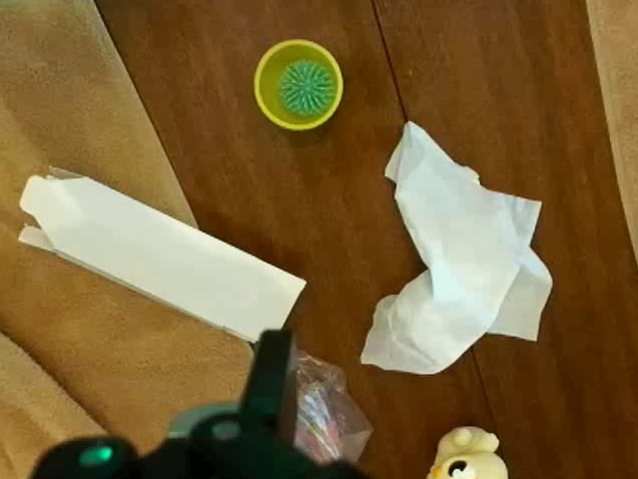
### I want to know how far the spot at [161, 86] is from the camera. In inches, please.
about 21.3in

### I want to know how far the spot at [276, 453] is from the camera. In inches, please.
about 4.3in

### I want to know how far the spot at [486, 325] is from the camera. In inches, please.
about 21.0in

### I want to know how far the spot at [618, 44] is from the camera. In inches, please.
about 20.5in

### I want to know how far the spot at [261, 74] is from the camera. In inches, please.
about 20.2in

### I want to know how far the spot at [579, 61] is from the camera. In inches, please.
about 20.6in

